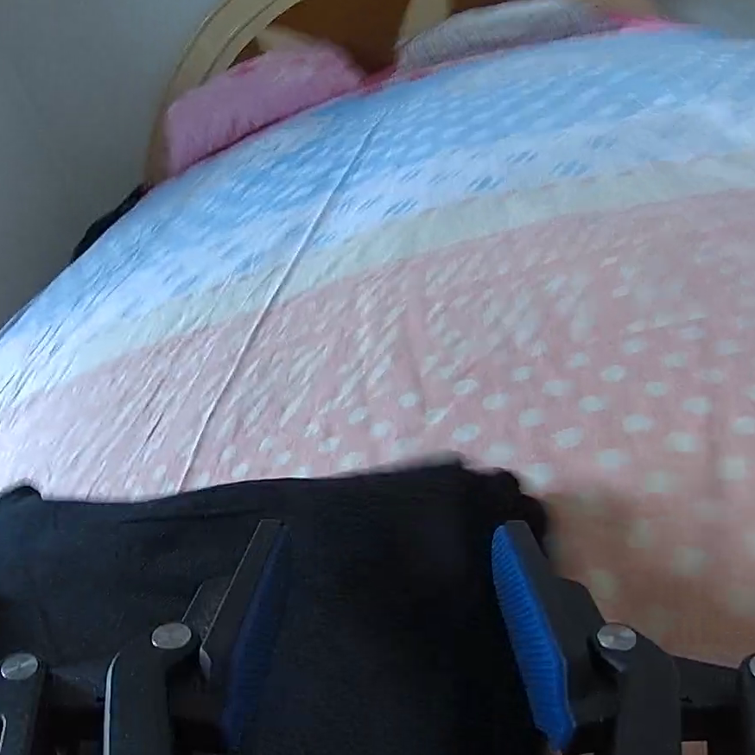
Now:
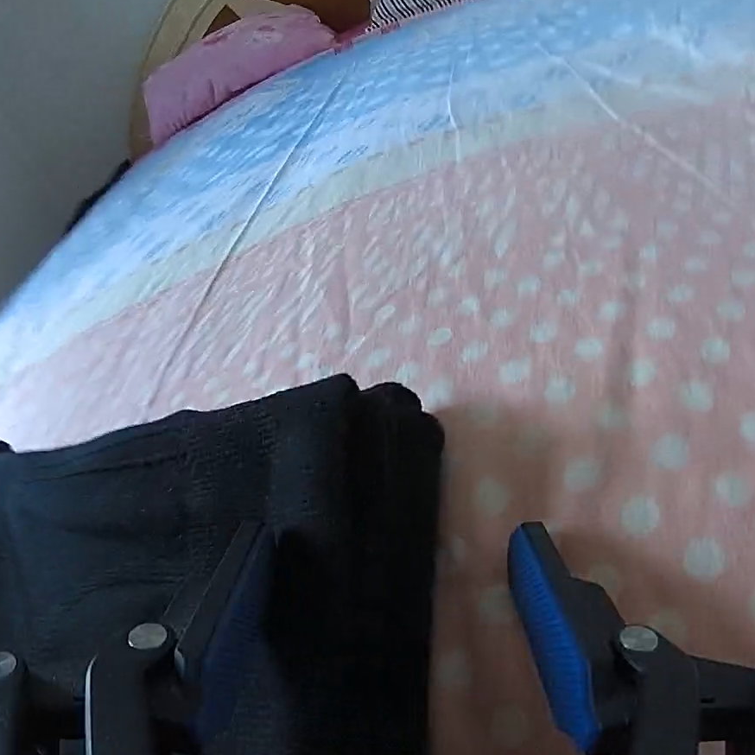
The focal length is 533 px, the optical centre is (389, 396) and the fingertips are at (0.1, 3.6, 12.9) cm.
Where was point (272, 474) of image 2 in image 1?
[389, 552]
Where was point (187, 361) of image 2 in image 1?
[236, 412]
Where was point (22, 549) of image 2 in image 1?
[47, 593]
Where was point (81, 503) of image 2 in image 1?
[120, 552]
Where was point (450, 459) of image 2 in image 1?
[558, 545]
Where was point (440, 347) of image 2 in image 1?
[533, 429]
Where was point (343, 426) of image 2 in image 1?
[467, 516]
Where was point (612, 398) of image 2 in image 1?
[710, 495]
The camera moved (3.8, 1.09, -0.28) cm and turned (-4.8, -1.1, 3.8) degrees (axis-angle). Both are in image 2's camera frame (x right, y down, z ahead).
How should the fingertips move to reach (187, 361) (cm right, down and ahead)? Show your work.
Match in image 1: (236, 412)
Lens distortion: too large to triangulate
Depth ≈ 30.0 cm
Right of the camera ≈ -12.0 cm
Down from the camera ≈ -2.1 cm
From the fingertips = (right, down, depth) - fingertips = (-12.0, -2.1, 30.0) - (0.1, 3.6, 12.9) = (-12.1, -5.7, 17.1) cm
Between the fingers? no
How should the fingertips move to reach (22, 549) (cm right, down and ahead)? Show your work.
Match in image 1: (47, 593)
Lens distortion: too large to triangulate
Depth ≈ 18.0 cm
Right of the camera ≈ -15.6 cm
Down from the camera ≈ 6.5 cm
From the fingertips = (right, down, depth) - fingertips = (-15.6, 6.5, 18.0) - (0.1, 3.6, 12.9) = (-15.7, 2.9, 5.1) cm
Between the fingers? no
